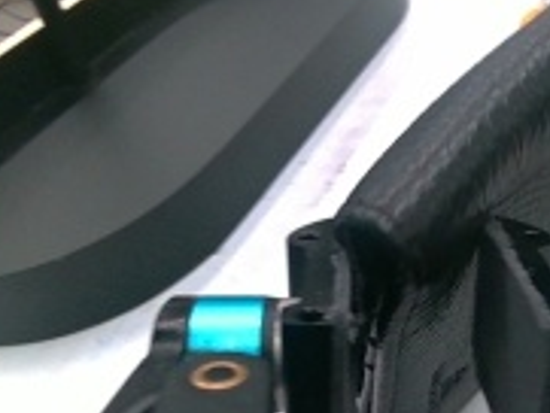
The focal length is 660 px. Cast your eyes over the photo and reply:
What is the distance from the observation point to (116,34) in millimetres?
379

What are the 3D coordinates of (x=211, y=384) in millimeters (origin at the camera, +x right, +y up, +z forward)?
(-7, -20, 72)

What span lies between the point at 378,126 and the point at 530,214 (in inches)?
5.76

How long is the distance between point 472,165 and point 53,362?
0.163 m

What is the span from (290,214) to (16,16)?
244.3cm

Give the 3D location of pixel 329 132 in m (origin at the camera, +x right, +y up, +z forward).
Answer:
(0.023, 0.030, 0.269)

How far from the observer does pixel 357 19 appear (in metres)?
0.286

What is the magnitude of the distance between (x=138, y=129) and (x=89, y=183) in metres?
0.038

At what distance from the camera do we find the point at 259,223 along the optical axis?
237mm

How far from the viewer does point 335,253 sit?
0.310ft

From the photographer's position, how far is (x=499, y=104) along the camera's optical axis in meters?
0.097

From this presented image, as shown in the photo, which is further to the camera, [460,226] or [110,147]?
[110,147]

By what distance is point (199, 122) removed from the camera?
0.300 m

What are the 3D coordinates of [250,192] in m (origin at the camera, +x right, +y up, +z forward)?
(-0.008, 0.004, 0.240)

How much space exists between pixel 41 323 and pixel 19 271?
2.3cm

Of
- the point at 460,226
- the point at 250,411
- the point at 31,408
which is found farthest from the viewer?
the point at 31,408

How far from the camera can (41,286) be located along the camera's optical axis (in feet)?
0.672

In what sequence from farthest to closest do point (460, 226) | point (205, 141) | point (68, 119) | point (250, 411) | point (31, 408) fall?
point (68, 119)
point (205, 141)
point (31, 408)
point (460, 226)
point (250, 411)

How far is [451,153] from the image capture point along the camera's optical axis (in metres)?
0.094

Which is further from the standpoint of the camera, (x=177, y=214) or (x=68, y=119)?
(x=68, y=119)

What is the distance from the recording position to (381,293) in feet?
0.310

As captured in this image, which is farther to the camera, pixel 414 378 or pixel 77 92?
pixel 77 92

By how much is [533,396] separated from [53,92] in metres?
0.314
